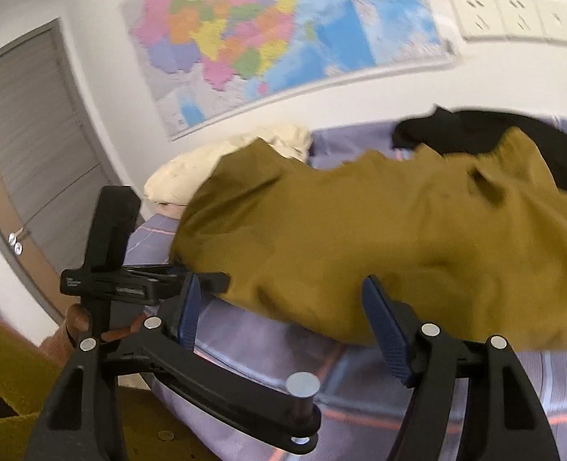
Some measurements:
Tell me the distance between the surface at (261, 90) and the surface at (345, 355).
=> Straight-line distance, the surface at (261, 90) to the surface at (345, 355): 59.5 centimetres.
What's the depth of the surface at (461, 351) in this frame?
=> The surface at (461, 351) sits 6.3 centimetres from the camera.
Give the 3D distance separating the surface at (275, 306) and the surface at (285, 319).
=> Taking depth into account, the surface at (275, 306) and the surface at (285, 319) are 1.3 centimetres apart.
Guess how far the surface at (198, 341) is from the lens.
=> From the viewpoint of this photo, the surface at (198, 341) is 23.4 centimetres away.
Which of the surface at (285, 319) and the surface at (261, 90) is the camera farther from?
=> Checking the surface at (285, 319) against the surface at (261, 90), the farther from the camera turns out to be the surface at (261, 90).
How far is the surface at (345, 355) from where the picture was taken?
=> The distance between the camera and the surface at (345, 355) comes out to 17.0 centimetres.
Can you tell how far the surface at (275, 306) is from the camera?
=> Judging by eye, the surface at (275, 306) is 18.9 centimetres from the camera.
